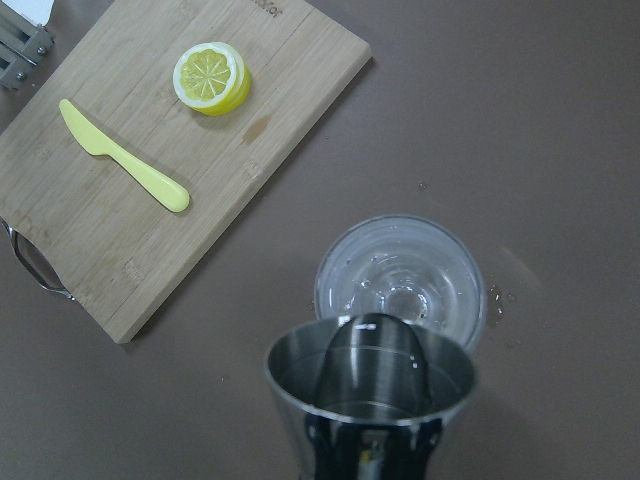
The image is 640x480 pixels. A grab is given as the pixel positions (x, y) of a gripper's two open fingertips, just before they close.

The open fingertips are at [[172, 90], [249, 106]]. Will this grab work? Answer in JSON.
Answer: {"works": true}

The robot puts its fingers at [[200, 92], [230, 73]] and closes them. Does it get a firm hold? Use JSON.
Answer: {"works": false, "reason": "too_narrow"}

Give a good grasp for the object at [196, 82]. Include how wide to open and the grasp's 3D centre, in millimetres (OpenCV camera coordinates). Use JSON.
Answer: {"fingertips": [[179, 115], [252, 52]], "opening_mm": 84, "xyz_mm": [-91, -138, 405]}

